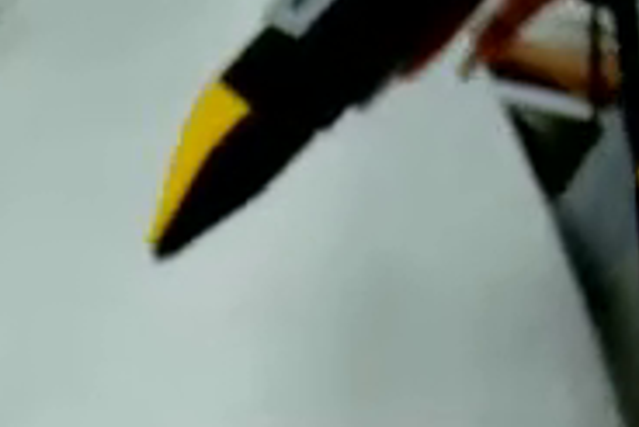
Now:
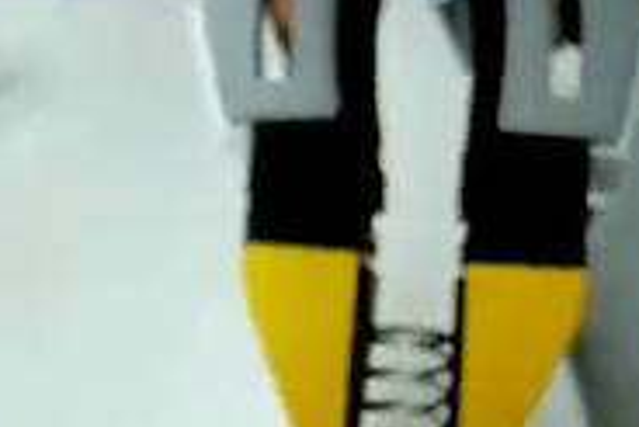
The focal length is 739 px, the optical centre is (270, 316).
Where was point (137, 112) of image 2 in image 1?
[122, 45]
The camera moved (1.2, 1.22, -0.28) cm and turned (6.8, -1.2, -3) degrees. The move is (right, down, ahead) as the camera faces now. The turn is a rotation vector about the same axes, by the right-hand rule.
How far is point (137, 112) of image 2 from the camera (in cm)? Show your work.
In image 1: (122, 45)
Lens distortion: too large to triangulate
Estimated depth ≈ 56.8 cm
